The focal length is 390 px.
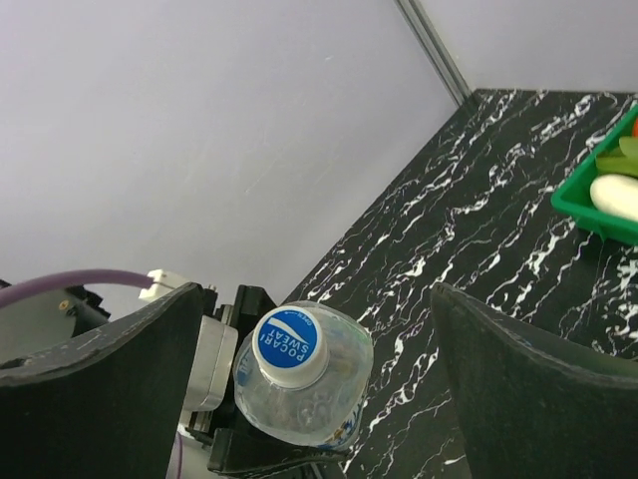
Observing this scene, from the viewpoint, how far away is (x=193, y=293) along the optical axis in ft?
0.45

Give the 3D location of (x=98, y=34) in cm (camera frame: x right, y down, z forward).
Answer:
(-35.7, -33.2, 61.3)

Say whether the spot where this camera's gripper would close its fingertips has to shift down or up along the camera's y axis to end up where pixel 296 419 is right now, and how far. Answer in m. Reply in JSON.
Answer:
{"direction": "down", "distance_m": 0.061}

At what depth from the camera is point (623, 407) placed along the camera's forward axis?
0.06 m

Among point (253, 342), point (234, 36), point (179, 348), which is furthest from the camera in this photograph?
point (234, 36)

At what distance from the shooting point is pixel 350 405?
0.18m

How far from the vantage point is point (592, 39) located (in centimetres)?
57.1

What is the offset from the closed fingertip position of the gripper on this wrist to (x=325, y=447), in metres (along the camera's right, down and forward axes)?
(0.003, 0.079, 0.038)

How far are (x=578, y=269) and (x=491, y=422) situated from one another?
478mm

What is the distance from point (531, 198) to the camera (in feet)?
1.96

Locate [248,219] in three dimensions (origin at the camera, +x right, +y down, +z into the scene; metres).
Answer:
(-0.155, -0.052, 0.816)

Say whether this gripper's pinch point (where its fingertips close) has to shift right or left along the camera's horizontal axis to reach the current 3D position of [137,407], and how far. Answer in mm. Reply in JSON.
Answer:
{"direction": "left", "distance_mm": 44}

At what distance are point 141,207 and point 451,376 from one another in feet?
2.37

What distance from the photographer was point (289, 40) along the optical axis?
2.373 ft

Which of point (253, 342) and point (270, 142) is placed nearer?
point (253, 342)

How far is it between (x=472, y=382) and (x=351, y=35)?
79.2 centimetres

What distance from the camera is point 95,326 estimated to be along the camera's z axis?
22.2 centimetres

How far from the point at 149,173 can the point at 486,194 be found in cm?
60.2

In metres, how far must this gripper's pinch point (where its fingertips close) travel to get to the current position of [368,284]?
0.58

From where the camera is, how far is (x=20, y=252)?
0.68 meters

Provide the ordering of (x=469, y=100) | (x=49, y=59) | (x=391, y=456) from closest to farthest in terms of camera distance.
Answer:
(x=391, y=456) < (x=49, y=59) < (x=469, y=100)

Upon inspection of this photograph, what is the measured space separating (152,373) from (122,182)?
69.3cm

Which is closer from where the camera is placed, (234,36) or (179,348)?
(179,348)

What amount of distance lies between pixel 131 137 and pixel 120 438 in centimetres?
70.2

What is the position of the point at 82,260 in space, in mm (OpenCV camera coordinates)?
(-449, 32, 722)

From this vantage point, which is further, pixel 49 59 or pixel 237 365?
pixel 49 59

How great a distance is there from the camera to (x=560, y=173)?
0.59 meters
